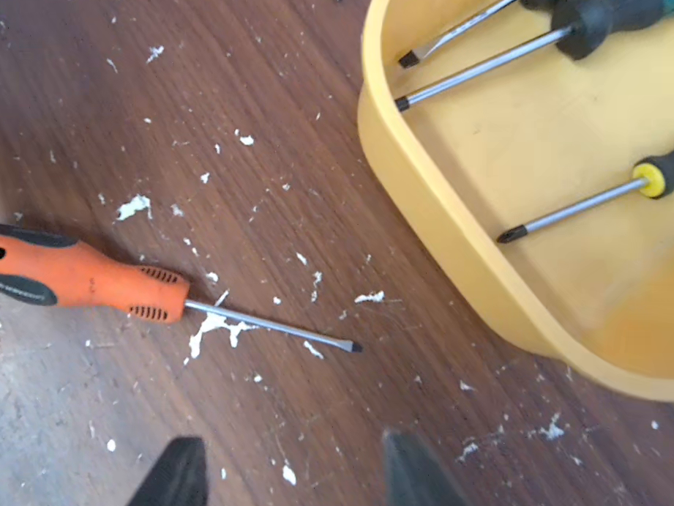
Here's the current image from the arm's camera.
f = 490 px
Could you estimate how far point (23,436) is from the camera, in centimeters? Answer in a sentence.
I'd estimate 18.5 cm.

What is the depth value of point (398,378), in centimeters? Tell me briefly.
21.7 cm.

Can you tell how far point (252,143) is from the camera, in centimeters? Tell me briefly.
About 22.2 cm from the camera.

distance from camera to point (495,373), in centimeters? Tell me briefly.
Roughly 22.5 cm from the viewpoint.

